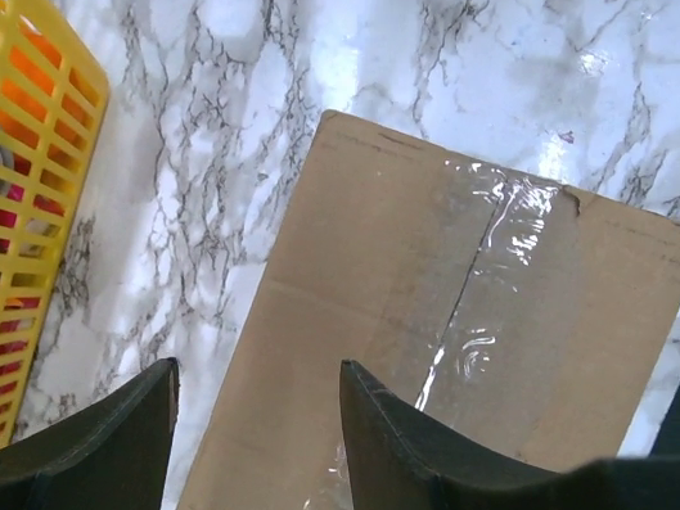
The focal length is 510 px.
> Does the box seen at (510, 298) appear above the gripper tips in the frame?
yes
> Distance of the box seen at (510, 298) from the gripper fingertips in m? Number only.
0.116
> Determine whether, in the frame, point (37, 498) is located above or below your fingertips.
below
